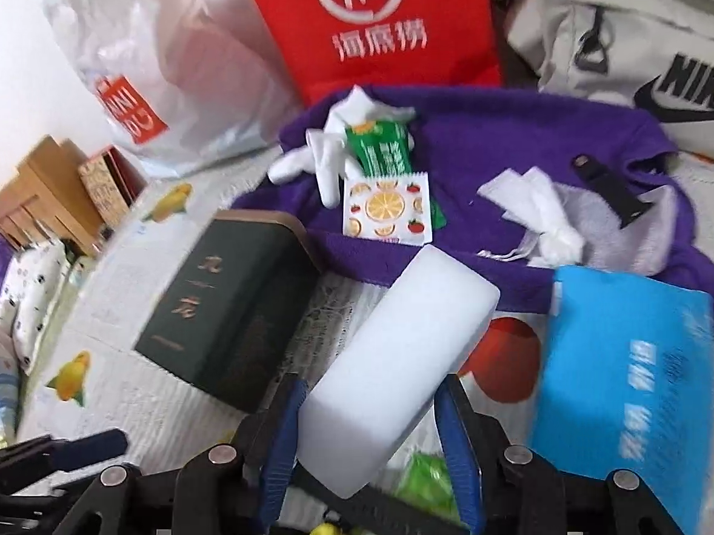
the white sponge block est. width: 1in.
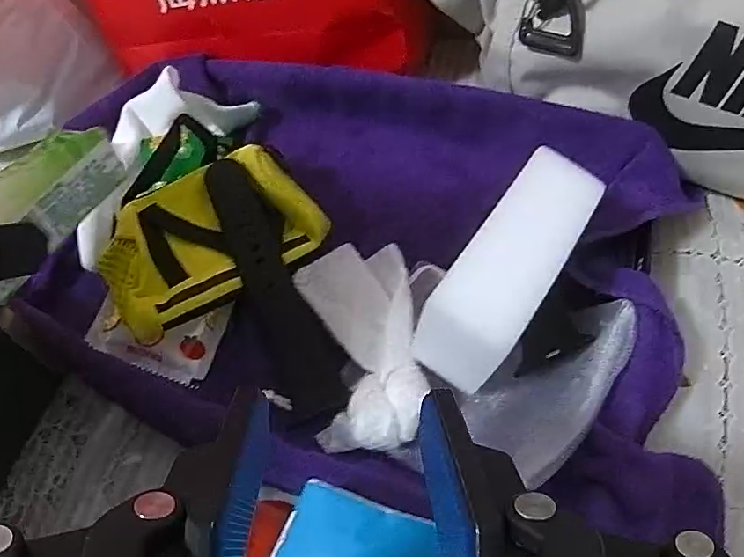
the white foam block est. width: 1in.
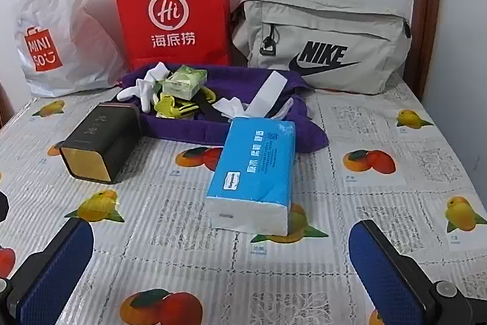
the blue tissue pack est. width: 3in.
